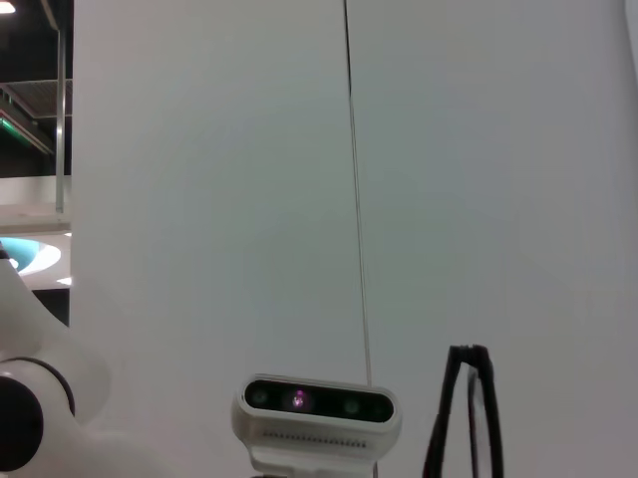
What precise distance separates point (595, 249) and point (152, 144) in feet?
1.986

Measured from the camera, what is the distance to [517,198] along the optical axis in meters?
0.789

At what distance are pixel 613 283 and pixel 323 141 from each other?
41.4 centimetres

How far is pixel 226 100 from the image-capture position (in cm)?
84.3

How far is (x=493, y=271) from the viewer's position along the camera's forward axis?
77.9 cm

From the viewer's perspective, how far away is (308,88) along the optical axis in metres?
0.834

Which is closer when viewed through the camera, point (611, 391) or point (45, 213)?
point (611, 391)

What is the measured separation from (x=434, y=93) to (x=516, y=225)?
20.9 centimetres

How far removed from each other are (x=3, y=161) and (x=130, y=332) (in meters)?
6.032

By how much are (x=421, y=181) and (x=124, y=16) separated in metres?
0.488

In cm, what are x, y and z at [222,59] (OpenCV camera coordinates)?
(-14.5, -25.5, 85.2)

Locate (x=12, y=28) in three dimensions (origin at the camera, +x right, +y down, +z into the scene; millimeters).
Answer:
(-2596, -1762, 5042)

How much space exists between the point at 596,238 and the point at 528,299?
4.56 inches

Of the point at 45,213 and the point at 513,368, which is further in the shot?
the point at 45,213

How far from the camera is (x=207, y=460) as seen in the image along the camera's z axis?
76.8 centimetres

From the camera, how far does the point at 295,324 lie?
0.788 meters

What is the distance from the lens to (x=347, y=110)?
2.706ft

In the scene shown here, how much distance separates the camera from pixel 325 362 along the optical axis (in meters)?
0.778

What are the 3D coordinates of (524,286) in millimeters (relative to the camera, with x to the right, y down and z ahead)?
(254, 58, 774)

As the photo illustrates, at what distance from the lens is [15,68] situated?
17.684ft

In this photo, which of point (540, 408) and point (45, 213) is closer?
point (540, 408)
